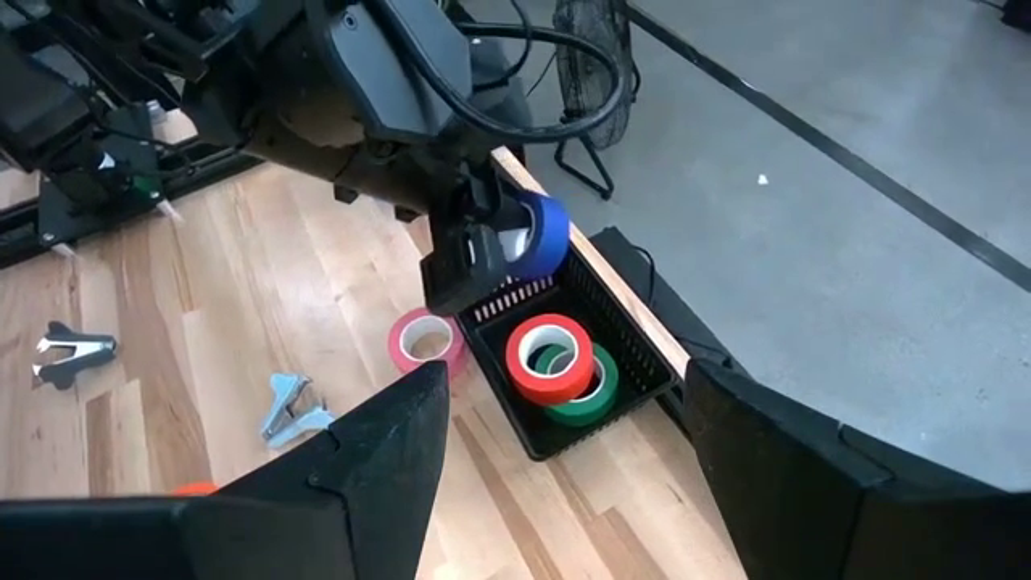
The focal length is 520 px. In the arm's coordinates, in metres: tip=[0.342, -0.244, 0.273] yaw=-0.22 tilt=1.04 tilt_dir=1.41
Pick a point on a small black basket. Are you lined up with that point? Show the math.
Small black basket: at (571, 292)
Where the gripper would land if lowered vertically: below the picture
Gap right in the picture: about 0.002 m
Gap up in the picture: about 0.223 m
Picture right, in the arm's axes = (cos(yaw), sin(yaw)) = (cos(-0.22), sin(-0.22)) = (0.976, -0.218)
Picture up, in the arm's axes = (-sin(yaw), cos(yaw)) = (0.218, 0.976)
Move = gap right * picture right + gap up * picture up = 0.002 * (0.976, -0.218) + 0.223 * (0.218, 0.976) = (0.051, 0.217) m
Goal = tip + move = (0.342, -0.244) + (0.051, 0.217) = (0.393, -0.027) m
Distance to move = sqrt(0.051^2 + 0.217^2) = 0.223 m
Lined up (within 0.02 m)? 0.223 >= 0.02, so no
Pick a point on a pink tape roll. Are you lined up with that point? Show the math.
Pink tape roll: at (416, 324)
Where the gripper would land if lowered vertically: below the picture
Gap right in the picture: about -0.128 m
Gap up in the picture: about 0.195 m
Picture right, in the arm's axes = (cos(yaw), sin(yaw)) = (cos(-0.22), sin(-0.22)) = (0.976, -0.218)
Picture up, in the arm's axes = (-sin(yaw), cos(yaw)) = (0.218, 0.976)
Move = gap right * picture right + gap up * picture up = -0.128 * (0.976, -0.218) + 0.195 * (0.218, 0.976) = (-0.082, 0.218) m
Goal = tip + move = (0.342, -0.244) + (-0.082, 0.218) = (0.260, -0.026) m
Distance to move = sqrt((-0.082)^2 + 0.218^2) = 0.233 m
Lined up (within 0.02 m)? 0.233 >= 0.02, so no
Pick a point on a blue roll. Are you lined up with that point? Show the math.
Blue roll: at (535, 244)
Where the gripper would land if lowered vertically: below the picture
Gap right in the picture: about -0.020 m
Gap up in the picture: about 0.188 m
Picture right, in the arm's axes = (cos(yaw), sin(yaw)) = (cos(-0.22), sin(-0.22)) = (0.976, -0.218)
Picture up, in the arm's axes = (-sin(yaw), cos(yaw)) = (0.218, 0.976)
Move = gap right * picture right + gap up * picture up = -0.020 * (0.976, -0.218) + 0.188 * (0.218, 0.976) = (0.021, 0.188) m
Goal = tip + move = (0.342, -0.244) + (0.021, 0.188) = (0.363, -0.056) m
Distance to move = sqrt(0.021^2 + 0.188^2) = 0.189 m
Lined up (within 0.02 m)? 0.189 >= 0.02, so no
